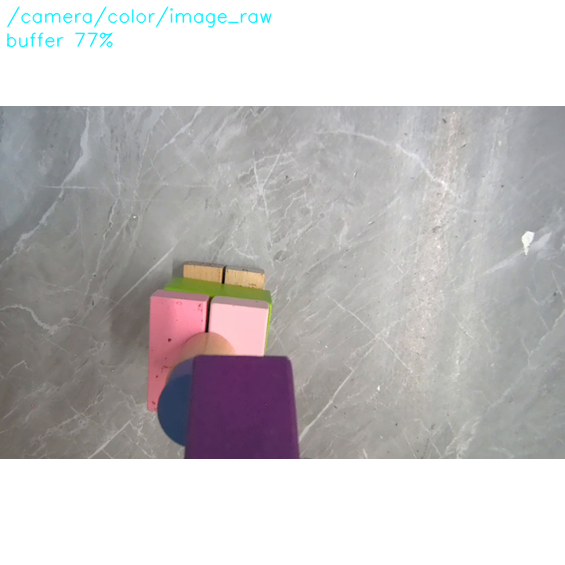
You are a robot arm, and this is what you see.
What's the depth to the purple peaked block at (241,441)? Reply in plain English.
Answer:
Measured from the camera, the purple peaked block at (241,441) is 88 millimetres away.
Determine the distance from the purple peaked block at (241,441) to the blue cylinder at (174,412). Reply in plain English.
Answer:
Taking depth into account, the purple peaked block at (241,441) and the blue cylinder at (174,412) are 51 millimetres apart.
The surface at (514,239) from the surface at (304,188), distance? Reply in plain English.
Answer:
The distance separating the surface at (514,239) and the surface at (304,188) is roughly 137 millimetres.
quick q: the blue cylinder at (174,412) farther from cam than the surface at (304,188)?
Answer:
no
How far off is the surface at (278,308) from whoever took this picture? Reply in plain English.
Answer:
The camera is separated from the surface at (278,308) by 232 millimetres.
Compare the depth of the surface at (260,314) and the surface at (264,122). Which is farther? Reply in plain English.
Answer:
Measured from the camera, the farther of the surface at (260,314) and the surface at (264,122) is the surface at (264,122).
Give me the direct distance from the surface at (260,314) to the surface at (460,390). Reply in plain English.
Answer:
Between the surface at (260,314) and the surface at (460,390), the distance is 166 millimetres.
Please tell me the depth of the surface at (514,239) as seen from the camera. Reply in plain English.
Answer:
The distance between the lens and the surface at (514,239) is 236 millimetres.
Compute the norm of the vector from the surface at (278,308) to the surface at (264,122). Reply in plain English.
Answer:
Straight-line distance, the surface at (278,308) to the surface at (264,122): 111 millimetres.
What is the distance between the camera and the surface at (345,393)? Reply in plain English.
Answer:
Relative to the camera, the surface at (345,393) sits at a depth of 247 millimetres.
